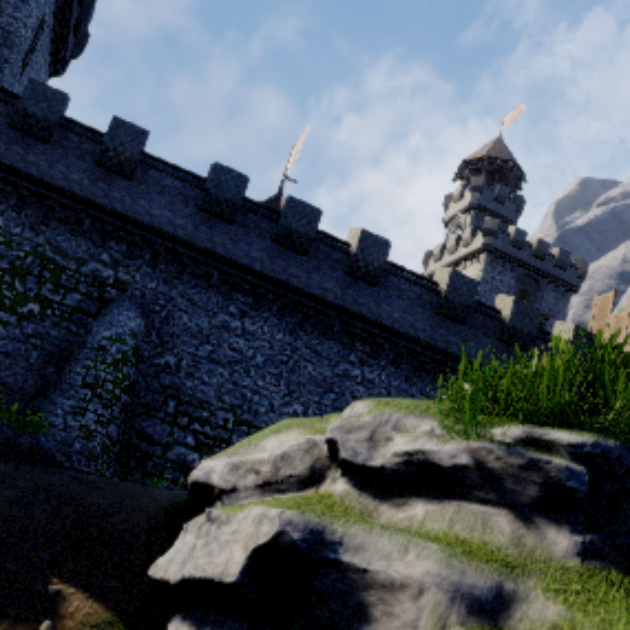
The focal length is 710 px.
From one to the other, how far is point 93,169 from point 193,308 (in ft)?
19.4

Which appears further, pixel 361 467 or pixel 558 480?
pixel 361 467

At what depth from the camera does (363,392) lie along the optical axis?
88.4 feet

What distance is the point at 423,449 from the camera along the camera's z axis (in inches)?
297

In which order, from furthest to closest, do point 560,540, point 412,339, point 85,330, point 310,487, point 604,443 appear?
point 412,339, point 85,330, point 310,487, point 604,443, point 560,540

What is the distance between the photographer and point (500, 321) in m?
29.5

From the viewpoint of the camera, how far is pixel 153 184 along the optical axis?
24872 mm

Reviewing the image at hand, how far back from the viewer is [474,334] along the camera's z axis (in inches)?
1139

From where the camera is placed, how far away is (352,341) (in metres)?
27.1

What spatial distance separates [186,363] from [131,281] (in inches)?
136

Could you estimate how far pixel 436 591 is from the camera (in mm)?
6287

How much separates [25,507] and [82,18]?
29310mm

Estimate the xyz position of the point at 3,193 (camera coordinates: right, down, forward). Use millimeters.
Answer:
(-10587, -4059, 23120)

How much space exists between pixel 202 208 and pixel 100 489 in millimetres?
12720

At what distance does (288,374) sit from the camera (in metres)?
25.9

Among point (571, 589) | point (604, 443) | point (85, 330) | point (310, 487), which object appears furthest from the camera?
point (85, 330)

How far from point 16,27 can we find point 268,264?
13.3 meters

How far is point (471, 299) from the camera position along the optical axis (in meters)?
28.6

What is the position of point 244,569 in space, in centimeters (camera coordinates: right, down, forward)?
(-74, 262, 706)

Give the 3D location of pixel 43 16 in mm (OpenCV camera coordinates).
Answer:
(-11477, -12393, 29302)

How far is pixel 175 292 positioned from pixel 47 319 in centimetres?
454

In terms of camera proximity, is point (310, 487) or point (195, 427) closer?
point (310, 487)

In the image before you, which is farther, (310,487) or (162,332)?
(162,332)
